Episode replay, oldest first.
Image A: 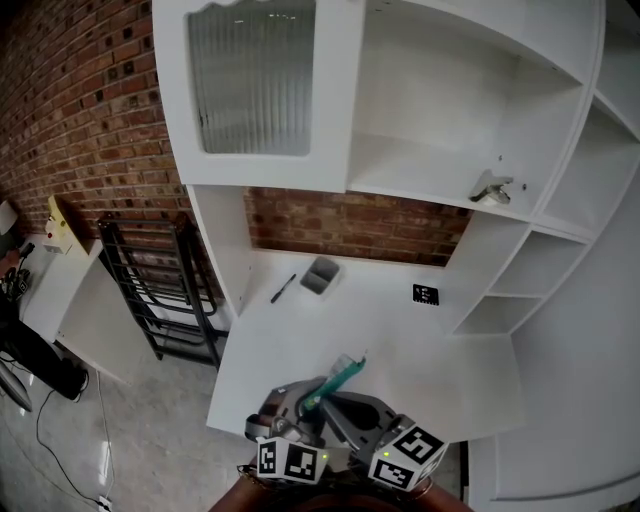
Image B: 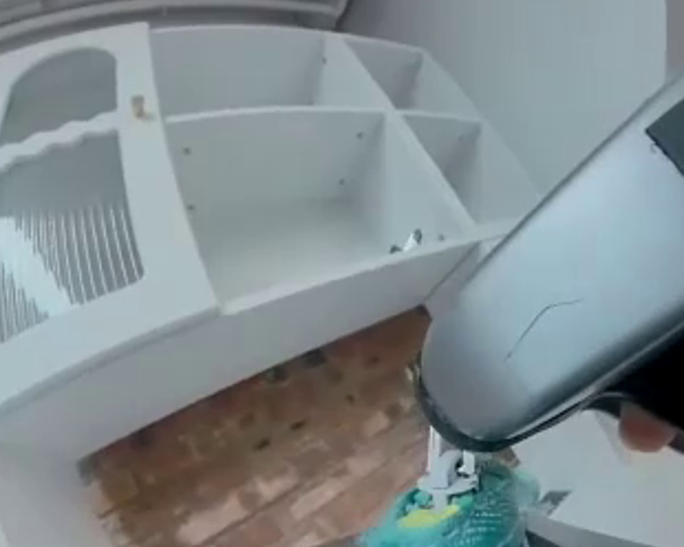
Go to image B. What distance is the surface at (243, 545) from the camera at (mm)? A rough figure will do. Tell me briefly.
Maybe 469 mm.
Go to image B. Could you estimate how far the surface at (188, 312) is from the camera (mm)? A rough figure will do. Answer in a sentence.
I'd estimate 338 mm.
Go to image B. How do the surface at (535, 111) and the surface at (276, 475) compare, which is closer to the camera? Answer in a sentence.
I'd say the surface at (276, 475).
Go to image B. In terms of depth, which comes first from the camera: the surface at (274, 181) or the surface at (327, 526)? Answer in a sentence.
The surface at (327, 526) sits closer.
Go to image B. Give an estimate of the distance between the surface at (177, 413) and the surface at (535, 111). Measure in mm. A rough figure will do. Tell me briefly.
Just about 1075 mm.
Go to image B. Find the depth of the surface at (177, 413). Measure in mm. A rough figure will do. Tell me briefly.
Maybe 571 mm.
